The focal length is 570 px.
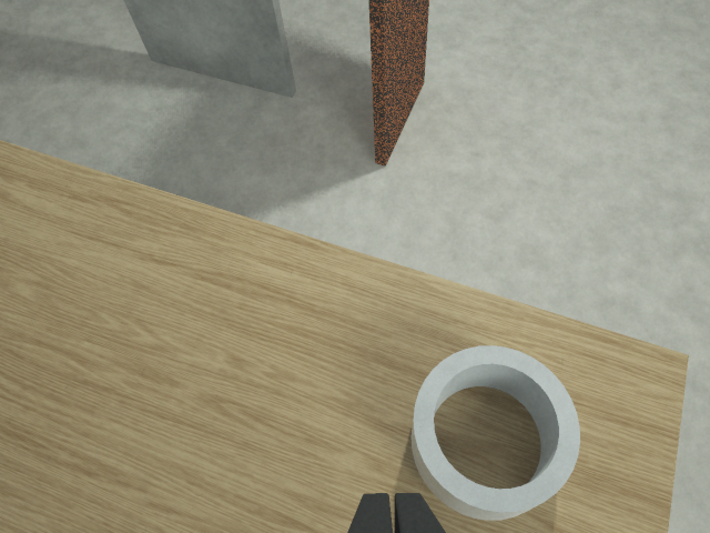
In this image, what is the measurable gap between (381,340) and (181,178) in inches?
55.82

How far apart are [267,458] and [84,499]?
0.12 m

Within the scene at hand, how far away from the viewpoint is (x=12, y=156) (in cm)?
53.9

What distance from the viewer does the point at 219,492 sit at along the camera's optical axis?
0.38 m

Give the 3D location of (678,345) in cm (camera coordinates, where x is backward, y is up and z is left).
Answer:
(-136.2, -19.3, -78.8)

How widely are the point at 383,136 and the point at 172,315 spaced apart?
120.7cm

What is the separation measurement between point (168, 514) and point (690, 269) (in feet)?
4.86

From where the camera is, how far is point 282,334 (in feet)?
1.43

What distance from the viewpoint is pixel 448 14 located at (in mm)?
1996

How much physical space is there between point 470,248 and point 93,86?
1361 millimetres

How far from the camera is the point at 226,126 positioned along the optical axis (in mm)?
1794

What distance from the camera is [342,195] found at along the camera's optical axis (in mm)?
1638

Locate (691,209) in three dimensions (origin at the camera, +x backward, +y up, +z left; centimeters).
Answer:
(-154.9, 15.9, -93.4)

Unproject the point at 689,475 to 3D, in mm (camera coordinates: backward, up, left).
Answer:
(-1219, -456, -730)

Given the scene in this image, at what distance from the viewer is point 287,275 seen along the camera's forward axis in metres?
0.46

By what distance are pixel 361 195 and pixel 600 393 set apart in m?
1.28

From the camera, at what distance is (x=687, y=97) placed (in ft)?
5.74

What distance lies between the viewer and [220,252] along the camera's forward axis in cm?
47.4
